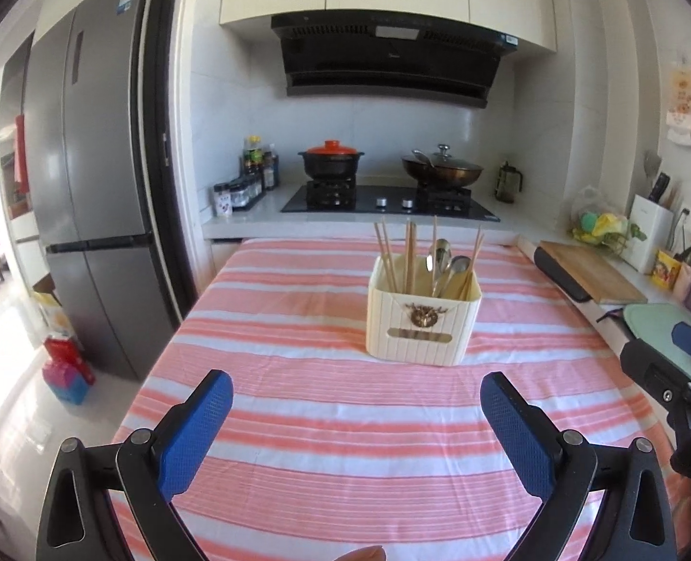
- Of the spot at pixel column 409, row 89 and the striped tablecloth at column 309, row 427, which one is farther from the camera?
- The spot at pixel column 409, row 89.
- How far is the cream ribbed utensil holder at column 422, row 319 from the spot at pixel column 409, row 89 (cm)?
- Roughly 109.8cm.
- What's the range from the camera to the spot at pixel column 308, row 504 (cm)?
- Roughly 25.0cm.
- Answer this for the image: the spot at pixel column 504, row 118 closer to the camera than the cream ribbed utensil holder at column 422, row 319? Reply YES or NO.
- NO.
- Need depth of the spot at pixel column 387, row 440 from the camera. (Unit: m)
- Roughly 0.325m.
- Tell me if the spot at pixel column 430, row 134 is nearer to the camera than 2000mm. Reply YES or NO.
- YES.
